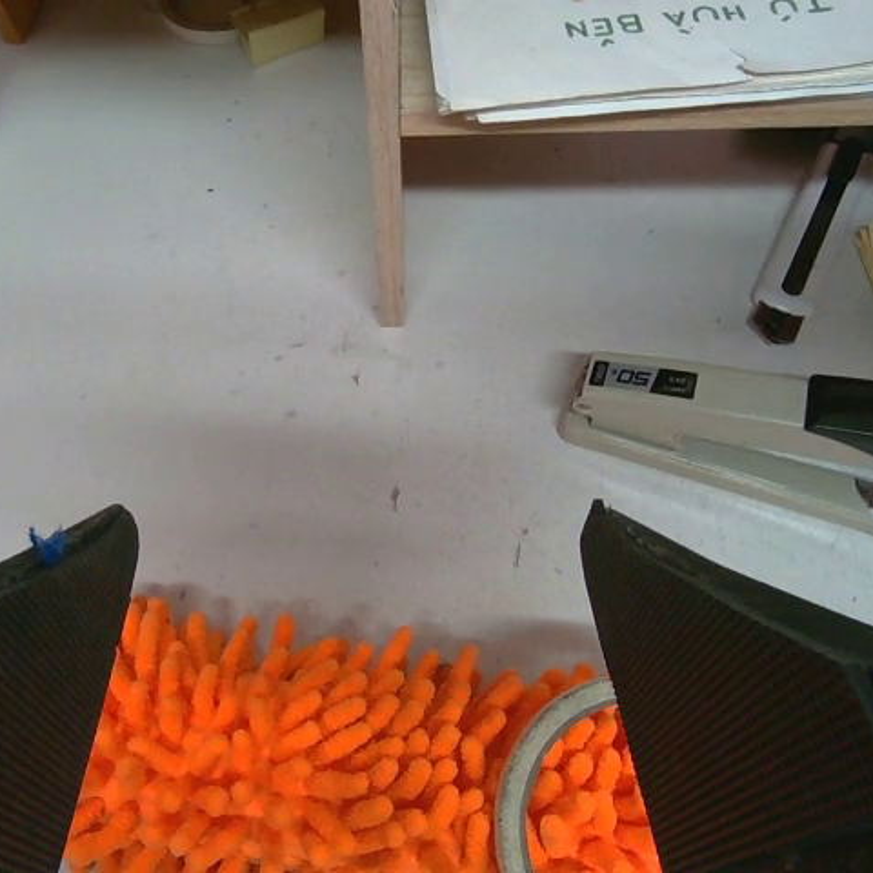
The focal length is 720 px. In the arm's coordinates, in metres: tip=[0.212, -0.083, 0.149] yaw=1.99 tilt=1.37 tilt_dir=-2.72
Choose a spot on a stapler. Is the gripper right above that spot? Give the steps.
Stapler: pixel (841, 450)
Going straight down, the gripper lands at: (375, 643)
Gap right in the image ≈ 0.171 m
Gap up in the image ≈ 0.062 m
Image right, in the arm's axes = (cos(yaw), sin(yaw)) = (cos(1.99), sin(1.99)) = (-0.407, 0.913)
Image up, in the arm's axes = (-sin(yaw), cos(yaw)) = (-0.913, -0.407)
Move = gap right × image right + gap up × image up = 0.171 × (-0.407, 0.913) + 0.062 × (-0.913, -0.407) = (-0.126, 0.131) m
New position = tip + move = (0.212, -0.083) + (-0.126, 0.131) = (0.086, 0.048) m
Distance to move = √((-0.126)² + 0.131²) = 0.182 m
Lined up (within 0.02 m)? 0.182 ≥ 0.02, so no
